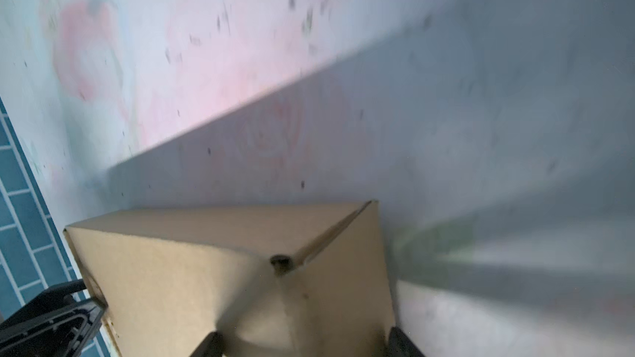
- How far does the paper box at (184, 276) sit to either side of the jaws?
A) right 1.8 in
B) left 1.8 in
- B
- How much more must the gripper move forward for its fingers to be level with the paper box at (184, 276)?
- 0.6 in
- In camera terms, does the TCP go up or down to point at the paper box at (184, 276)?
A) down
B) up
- B
